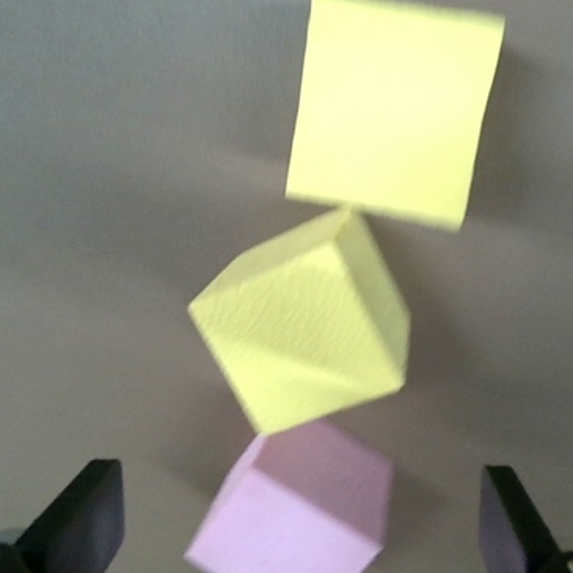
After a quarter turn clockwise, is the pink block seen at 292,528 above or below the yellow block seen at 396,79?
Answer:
above
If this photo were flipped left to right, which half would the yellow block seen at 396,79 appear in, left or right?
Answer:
left
